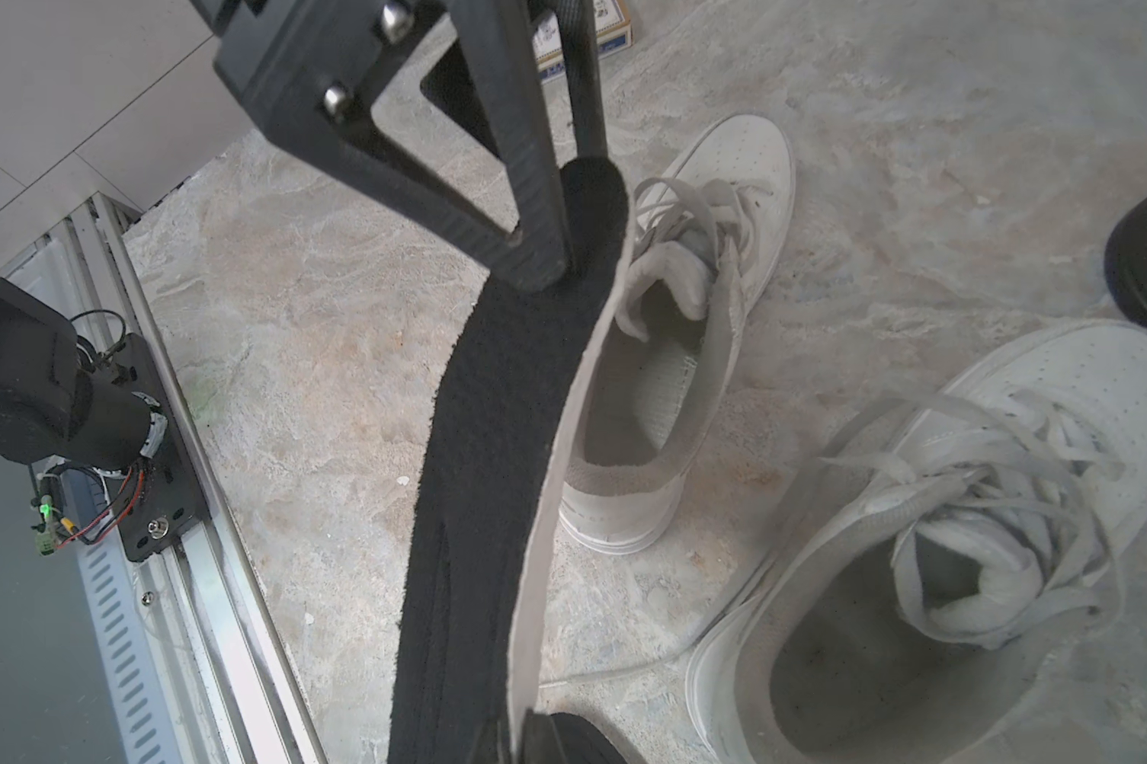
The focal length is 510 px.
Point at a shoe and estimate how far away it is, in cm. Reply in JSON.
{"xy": [683, 279], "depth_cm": 24.8}
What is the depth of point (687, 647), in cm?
29.7
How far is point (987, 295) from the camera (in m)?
0.31
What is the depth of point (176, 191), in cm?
55.5
